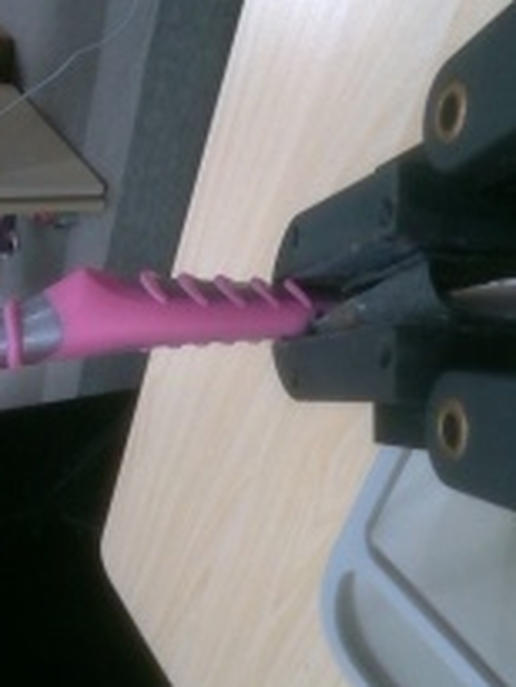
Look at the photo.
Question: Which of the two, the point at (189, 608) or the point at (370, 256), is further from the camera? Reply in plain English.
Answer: The more distant is the point at (189, 608).

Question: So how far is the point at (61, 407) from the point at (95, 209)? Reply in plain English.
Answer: About 65.6 cm.

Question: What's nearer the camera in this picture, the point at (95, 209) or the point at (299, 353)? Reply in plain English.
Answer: The point at (299, 353), I think.

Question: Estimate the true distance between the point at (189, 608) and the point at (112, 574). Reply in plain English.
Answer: approx 10.7 cm

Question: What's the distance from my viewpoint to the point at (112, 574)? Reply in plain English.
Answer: About 56.5 cm.

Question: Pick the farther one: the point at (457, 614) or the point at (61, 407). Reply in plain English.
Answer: The point at (61, 407) is further away.

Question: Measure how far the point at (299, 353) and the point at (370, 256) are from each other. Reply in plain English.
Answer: It comes to 1.8 cm.

